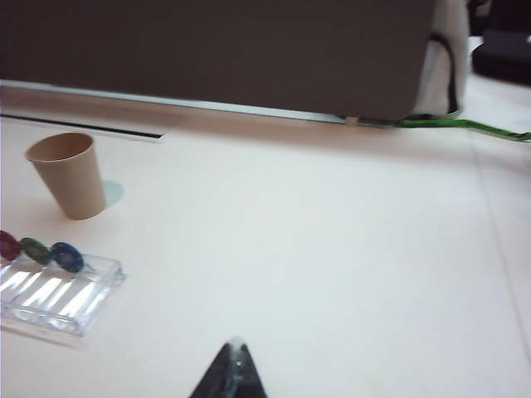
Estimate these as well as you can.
the cup @ (69, 174) tip-to-tip length = 11.1 cm
the cup @ (69, 174) width across = 6.8 cm
the tray @ (57, 292) depth (from camera) = 39.4 cm
